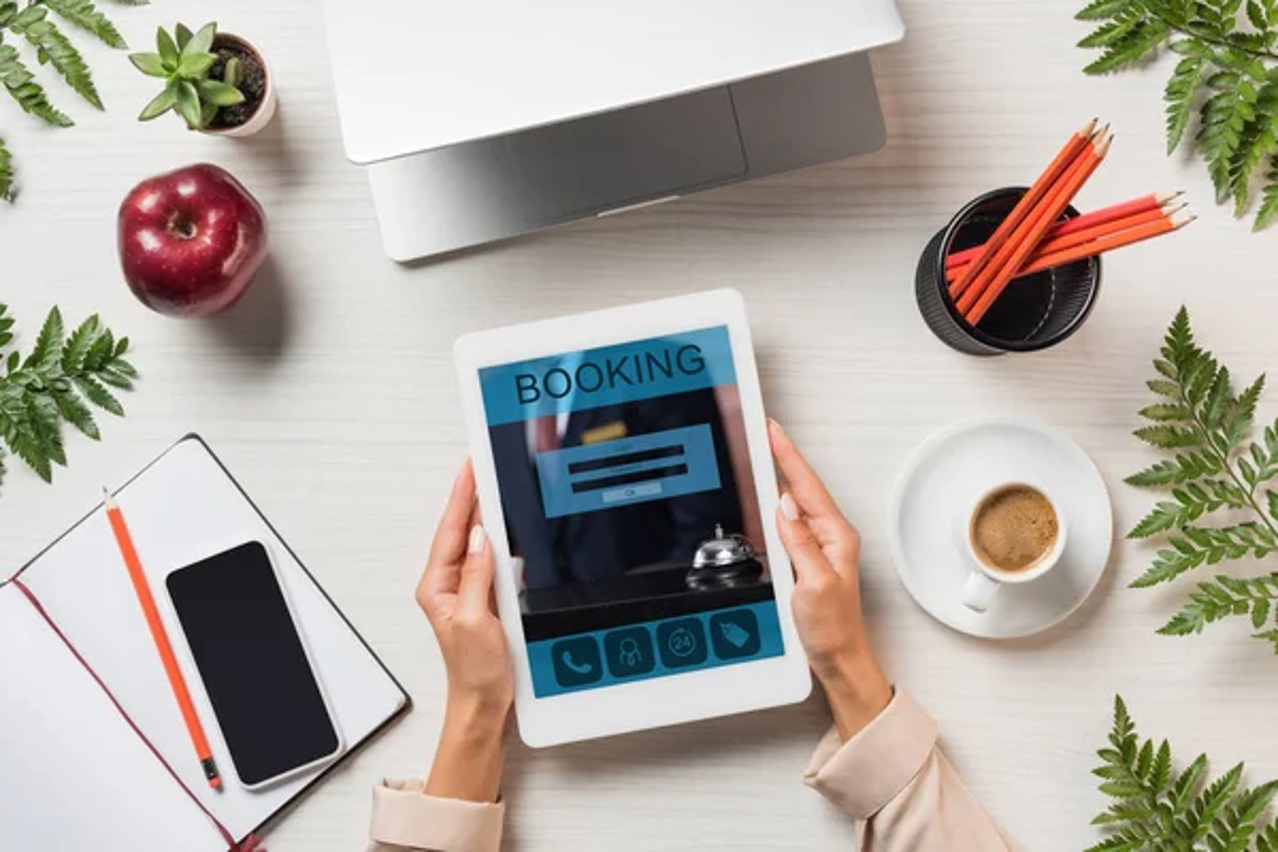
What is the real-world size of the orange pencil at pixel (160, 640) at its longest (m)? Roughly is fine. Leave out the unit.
0.19

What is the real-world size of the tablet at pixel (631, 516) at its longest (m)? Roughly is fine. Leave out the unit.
0.24

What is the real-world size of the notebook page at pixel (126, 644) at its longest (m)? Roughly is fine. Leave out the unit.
0.20

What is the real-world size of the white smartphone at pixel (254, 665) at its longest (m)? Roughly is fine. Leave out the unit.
0.14

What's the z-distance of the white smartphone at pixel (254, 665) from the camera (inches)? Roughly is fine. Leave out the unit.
41

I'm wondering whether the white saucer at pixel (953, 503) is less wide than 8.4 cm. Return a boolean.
False

